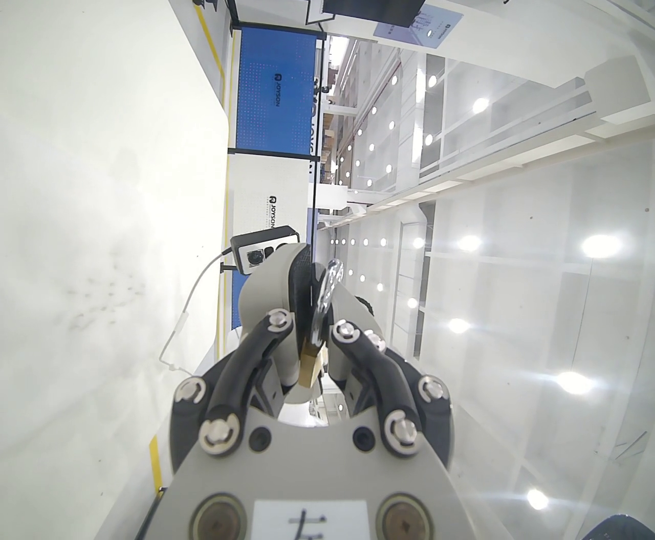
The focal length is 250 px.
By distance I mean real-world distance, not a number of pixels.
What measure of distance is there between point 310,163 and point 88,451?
3.37 metres

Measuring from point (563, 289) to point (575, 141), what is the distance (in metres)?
2.94

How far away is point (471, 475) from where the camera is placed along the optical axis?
6.04m

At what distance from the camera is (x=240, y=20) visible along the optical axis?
2.80 metres

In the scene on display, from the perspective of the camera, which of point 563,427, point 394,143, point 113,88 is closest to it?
point 113,88

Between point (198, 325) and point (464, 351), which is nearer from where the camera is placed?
point (198, 325)

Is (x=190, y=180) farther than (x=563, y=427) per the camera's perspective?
No

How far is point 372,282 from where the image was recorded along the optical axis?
9.52 m

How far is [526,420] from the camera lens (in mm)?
5140

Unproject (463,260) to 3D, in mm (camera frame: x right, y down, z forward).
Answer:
(3961, -276, 6540)

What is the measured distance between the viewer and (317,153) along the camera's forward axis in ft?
10.43

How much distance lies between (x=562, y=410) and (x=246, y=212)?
716.0cm

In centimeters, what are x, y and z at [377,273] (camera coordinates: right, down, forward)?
(228.3, 9.7, 929.9)

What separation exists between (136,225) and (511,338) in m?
7.26

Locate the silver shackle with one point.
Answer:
[326,298]

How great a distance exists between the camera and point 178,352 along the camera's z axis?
0.43 m

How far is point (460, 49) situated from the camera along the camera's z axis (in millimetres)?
2988

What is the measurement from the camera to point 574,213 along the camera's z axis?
4.51 meters
